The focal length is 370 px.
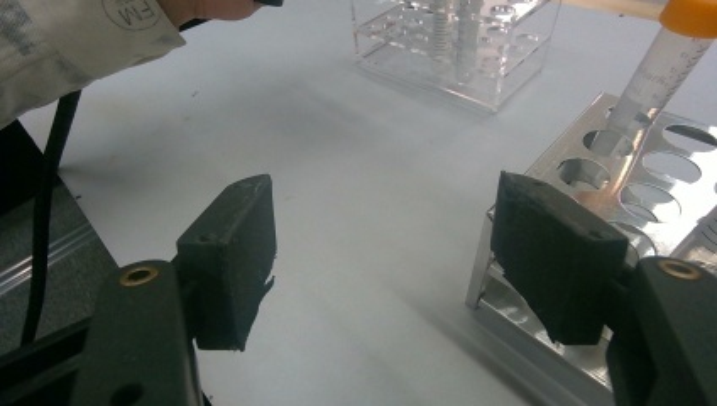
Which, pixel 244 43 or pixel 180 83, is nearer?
pixel 180 83

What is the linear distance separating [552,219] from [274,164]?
224 millimetres

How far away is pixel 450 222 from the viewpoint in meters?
0.225

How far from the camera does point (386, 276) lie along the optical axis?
20.5 centimetres

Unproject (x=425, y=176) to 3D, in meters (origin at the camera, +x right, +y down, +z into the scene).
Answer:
(0.047, -0.019, 0.253)

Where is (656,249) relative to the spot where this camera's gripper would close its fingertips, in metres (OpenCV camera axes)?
(0.089, 0.007, 0.007)

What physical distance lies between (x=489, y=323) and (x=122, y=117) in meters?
0.351

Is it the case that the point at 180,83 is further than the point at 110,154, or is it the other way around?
the point at 180,83

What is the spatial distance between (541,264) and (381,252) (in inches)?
5.36

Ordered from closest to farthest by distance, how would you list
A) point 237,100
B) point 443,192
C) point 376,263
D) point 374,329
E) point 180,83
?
point 374,329, point 376,263, point 443,192, point 237,100, point 180,83

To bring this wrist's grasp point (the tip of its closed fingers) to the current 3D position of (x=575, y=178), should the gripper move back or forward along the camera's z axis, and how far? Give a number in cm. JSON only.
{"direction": "forward", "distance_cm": 3.3}

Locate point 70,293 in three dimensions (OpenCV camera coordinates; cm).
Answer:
(-82.5, 25.7, 104.5)

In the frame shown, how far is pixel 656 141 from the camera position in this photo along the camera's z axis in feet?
0.496

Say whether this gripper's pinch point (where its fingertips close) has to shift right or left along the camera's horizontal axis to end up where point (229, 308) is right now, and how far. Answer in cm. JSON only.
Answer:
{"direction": "left", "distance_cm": 3.5}

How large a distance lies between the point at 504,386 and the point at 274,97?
287mm

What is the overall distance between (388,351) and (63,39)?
0.254 m

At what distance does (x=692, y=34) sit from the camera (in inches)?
4.87

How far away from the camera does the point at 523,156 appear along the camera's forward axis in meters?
0.257

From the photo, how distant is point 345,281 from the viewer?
20.6 cm

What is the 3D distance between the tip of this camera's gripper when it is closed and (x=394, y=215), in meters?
0.122

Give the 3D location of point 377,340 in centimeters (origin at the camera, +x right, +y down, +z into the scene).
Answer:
(1.0, 6.8, 18.2)

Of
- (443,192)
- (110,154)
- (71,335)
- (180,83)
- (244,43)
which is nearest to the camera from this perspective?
(71,335)

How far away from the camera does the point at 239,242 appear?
77 mm

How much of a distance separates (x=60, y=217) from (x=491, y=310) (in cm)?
151.3

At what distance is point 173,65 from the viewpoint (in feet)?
1.297

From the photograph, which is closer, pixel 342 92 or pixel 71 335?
pixel 71 335

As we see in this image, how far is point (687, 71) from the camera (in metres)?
0.136
